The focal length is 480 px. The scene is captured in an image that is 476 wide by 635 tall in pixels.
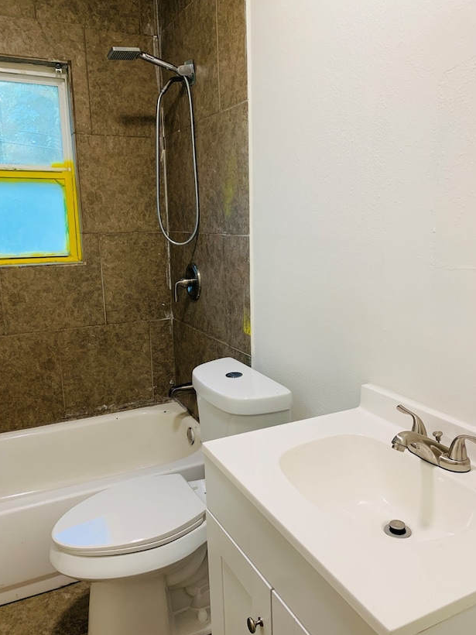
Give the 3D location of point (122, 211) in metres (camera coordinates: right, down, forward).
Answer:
(-0.58, -0.54, 2.42)

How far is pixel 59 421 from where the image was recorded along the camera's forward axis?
2.43m

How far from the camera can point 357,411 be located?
1173 mm

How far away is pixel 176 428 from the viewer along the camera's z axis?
243 cm

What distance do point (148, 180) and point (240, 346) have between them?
3.70 ft

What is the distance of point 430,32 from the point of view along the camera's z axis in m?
0.94

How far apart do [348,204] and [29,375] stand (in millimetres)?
1816

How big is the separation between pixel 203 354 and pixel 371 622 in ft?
5.54

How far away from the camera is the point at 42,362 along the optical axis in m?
2.35

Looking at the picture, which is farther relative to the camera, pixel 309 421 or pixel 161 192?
pixel 161 192

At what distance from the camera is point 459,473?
2.88ft

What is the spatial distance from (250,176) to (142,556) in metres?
1.23

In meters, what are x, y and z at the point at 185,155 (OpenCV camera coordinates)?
(-0.24, -0.74, 2.18)

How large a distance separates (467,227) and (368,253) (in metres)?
0.27

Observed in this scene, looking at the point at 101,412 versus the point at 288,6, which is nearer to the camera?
the point at 288,6

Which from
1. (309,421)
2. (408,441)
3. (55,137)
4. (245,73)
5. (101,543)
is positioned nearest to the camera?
(408,441)

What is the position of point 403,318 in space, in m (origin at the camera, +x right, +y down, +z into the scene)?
(0.37, 0.00, 1.06)

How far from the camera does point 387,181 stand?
1.06 metres

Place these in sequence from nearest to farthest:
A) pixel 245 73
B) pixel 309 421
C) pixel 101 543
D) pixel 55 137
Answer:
pixel 309 421
pixel 101 543
pixel 245 73
pixel 55 137

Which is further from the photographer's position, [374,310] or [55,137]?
[55,137]

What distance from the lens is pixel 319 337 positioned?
1.35 m

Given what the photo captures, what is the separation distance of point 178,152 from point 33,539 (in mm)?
1737

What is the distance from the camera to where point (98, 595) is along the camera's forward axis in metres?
1.46
